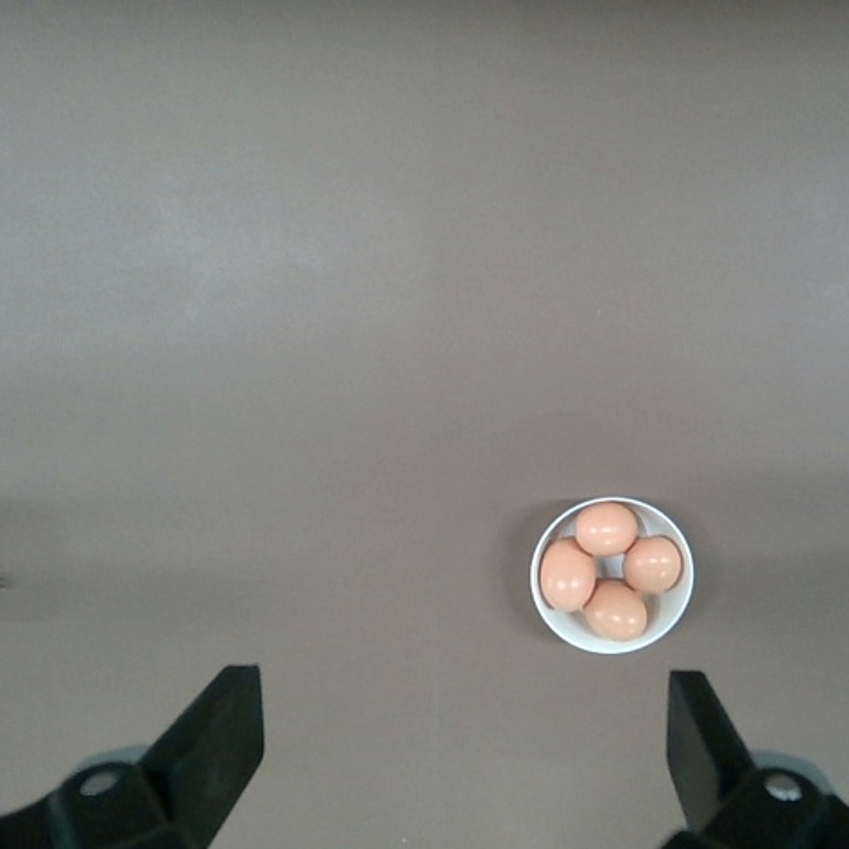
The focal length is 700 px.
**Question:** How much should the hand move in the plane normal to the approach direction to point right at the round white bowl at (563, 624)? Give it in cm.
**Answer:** Right 4.9 centimeters, down 12.3 centimeters.

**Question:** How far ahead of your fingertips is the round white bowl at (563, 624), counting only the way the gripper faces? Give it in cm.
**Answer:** 33.9 centimeters.

